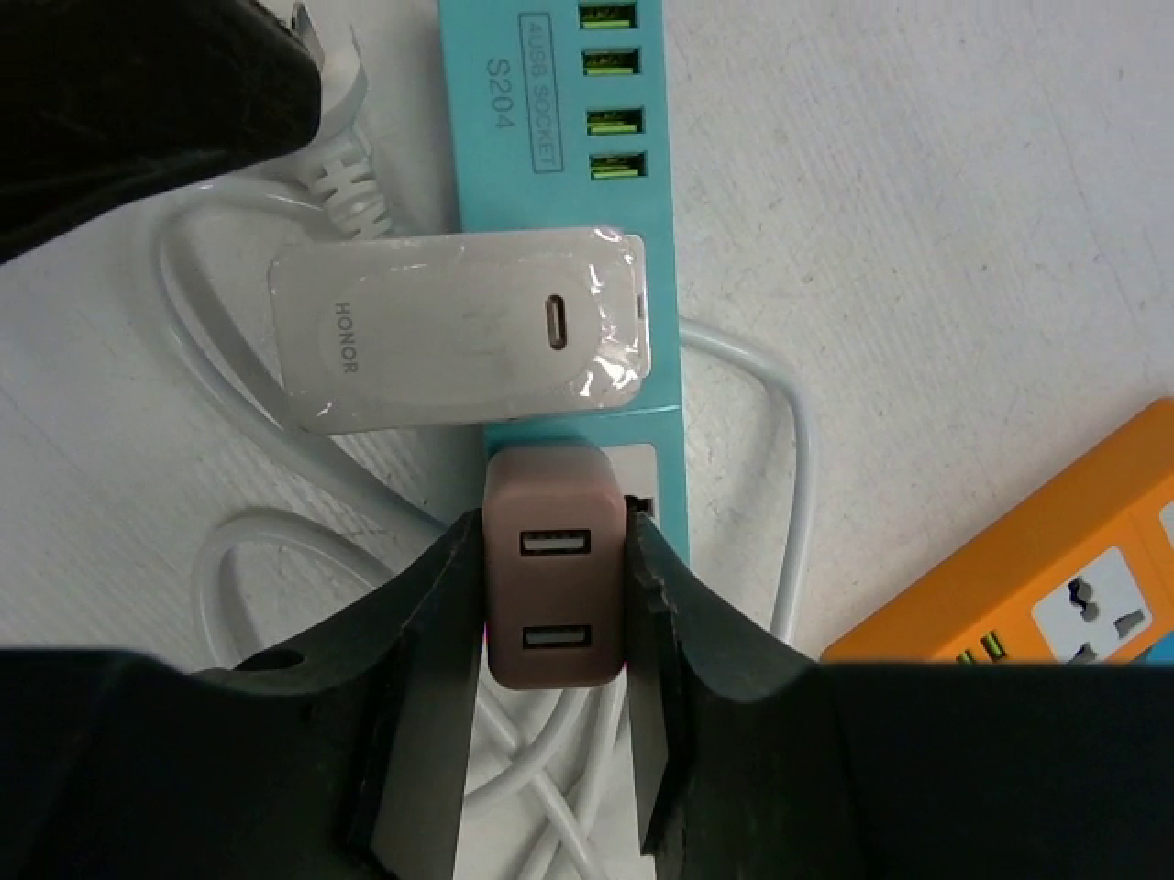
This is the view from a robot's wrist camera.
(1) Would it be accurate to say the teal power strip is farther from the camera than the white charger?
[A] yes
[B] no
Solution: [A]
(2) If the photo were read like a map with north at the top, which of the pinkish-brown USB adapter or the teal power strip would be further south?
[A] the pinkish-brown USB adapter
[B] the teal power strip
Solution: [A]
(3) If the items were listed from top to bottom as they appear in the image, would the teal power strip come after the pinkish-brown USB adapter?
[A] no
[B] yes
Solution: [A]
